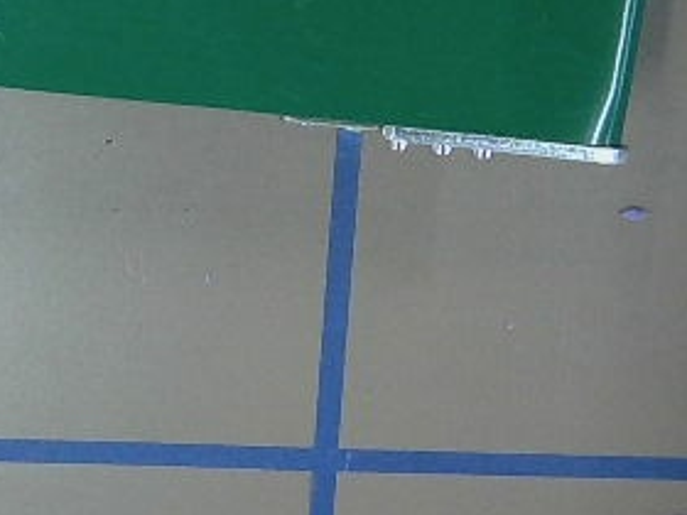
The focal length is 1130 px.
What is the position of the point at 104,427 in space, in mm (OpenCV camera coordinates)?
(-97, 69, 465)

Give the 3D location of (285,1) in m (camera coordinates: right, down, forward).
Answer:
(-0.018, -0.081, 0.351)

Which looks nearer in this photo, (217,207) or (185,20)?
(185,20)

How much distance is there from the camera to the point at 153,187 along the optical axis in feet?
1.429

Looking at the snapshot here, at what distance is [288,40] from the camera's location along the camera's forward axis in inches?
13.97

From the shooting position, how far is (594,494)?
49.9 cm

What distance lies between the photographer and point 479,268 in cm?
46.2

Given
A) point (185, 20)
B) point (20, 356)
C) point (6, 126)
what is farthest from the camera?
point (20, 356)

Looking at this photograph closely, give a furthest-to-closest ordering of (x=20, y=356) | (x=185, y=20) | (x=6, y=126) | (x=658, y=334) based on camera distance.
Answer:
1. (x=658, y=334)
2. (x=20, y=356)
3. (x=6, y=126)
4. (x=185, y=20)

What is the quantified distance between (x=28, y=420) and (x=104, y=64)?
0.577ft

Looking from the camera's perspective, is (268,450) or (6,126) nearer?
(6,126)

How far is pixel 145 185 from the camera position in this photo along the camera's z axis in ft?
1.426

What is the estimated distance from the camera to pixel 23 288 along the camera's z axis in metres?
0.442

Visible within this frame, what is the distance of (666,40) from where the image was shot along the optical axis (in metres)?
0.442

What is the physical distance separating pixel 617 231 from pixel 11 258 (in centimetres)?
24.0

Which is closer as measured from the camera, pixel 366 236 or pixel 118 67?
pixel 118 67

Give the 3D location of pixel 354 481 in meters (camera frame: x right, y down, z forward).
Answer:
(0.004, 0.092, 0.485)

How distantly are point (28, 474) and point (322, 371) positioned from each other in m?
0.128

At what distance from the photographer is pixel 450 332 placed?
46.9cm

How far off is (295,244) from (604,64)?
0.142 meters

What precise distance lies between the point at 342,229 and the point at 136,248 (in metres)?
0.081

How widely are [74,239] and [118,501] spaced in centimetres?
11.4

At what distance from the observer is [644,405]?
489mm
